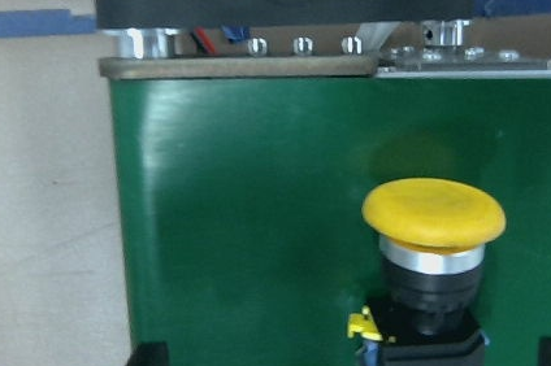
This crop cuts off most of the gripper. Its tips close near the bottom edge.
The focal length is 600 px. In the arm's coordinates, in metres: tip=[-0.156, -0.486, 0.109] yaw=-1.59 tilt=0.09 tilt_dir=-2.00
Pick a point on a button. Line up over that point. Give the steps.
Button: at (430, 317)
Going straight down, the gripper lands at: (332, 301)
Error right in the image ≈ 0.026 m
Error up in the image ≈ 0.003 m
Image right, in the arm's axes = (cos(yaw), sin(yaw)) = (cos(-1.59), sin(-1.59)) = (-0.019, -1.000)
Image up, in the arm's axes = (-sin(yaw), cos(yaw)) = (1.000, -0.019)
Move = error right × image right + error up × image up = 0.026 × (-0.019, -1.000) + 0.003 × (1.000, -0.019) = (0.003, -0.026) m
New position = tip + move = (-0.156, -0.486) + (0.003, -0.026) = (-0.153, -0.512) m
Distance to move = √(0.003² + (-0.026)²) = 0.026 m
Already lined up (within 0.02 m)? 0.026 ≥ 0.02, so no
